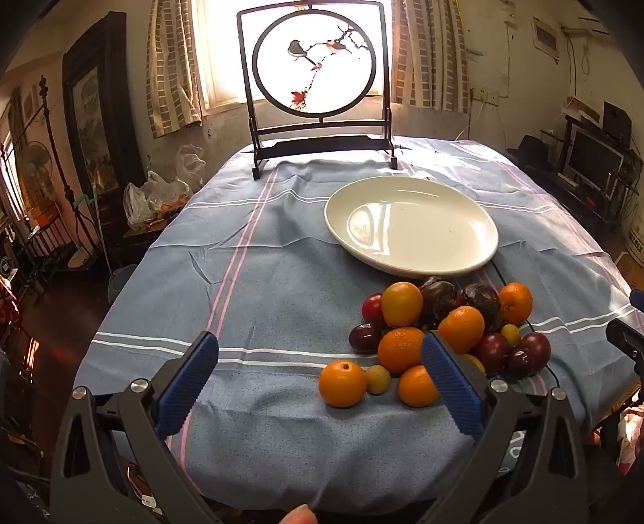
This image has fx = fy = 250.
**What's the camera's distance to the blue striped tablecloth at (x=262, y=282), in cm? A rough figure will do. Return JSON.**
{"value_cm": 29}

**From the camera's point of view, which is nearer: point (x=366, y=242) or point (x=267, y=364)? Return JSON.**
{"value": "point (x=267, y=364)"}

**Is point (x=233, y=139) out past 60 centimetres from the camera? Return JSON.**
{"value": true}

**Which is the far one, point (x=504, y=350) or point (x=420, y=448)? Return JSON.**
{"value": "point (x=504, y=350)"}

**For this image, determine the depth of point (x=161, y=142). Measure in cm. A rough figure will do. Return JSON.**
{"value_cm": 115}

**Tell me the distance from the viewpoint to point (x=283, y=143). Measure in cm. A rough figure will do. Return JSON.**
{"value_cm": 58}

